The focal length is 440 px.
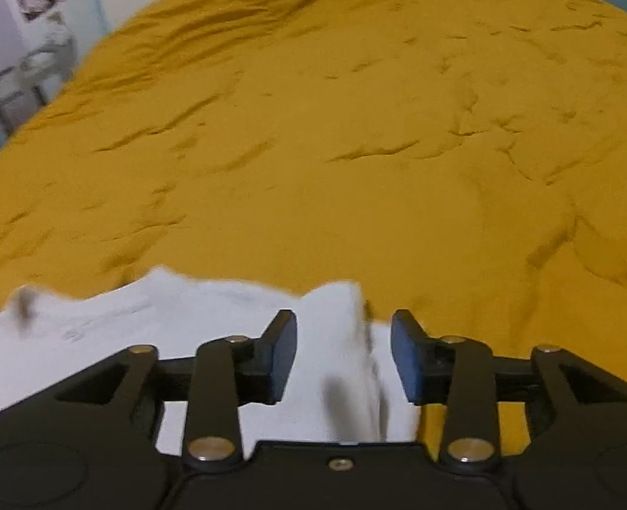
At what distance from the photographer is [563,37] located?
0.510 m

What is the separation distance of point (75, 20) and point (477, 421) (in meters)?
1.980

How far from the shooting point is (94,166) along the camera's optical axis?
26.07 inches

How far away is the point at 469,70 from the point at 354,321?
407 millimetres

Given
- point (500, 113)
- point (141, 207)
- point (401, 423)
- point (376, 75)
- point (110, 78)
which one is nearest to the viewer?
point (401, 423)

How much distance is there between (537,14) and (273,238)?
658mm

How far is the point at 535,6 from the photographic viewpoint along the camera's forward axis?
65.9cm

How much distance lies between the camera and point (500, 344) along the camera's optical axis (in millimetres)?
194

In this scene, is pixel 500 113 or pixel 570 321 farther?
pixel 500 113

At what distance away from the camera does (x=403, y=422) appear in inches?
6.36

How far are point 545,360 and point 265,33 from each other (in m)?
1.125

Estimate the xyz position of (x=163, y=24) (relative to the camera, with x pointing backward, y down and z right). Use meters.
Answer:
(-1.111, -0.669, -0.456)

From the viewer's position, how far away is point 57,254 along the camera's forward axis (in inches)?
17.03

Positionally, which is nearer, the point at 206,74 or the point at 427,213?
the point at 427,213

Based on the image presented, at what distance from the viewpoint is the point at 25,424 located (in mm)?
59

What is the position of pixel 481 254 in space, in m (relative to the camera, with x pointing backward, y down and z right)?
(-0.245, 0.001, 0.099)

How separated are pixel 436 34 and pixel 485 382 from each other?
0.710 m

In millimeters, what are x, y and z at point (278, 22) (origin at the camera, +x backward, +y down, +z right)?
(-1040, -612, -101)

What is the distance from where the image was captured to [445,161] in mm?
334

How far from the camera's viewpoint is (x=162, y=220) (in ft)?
1.361

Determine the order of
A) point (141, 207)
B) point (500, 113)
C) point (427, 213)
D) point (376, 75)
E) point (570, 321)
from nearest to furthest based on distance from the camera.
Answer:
point (570, 321)
point (427, 213)
point (500, 113)
point (141, 207)
point (376, 75)

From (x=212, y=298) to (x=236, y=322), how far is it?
32 millimetres

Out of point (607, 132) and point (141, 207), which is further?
point (141, 207)
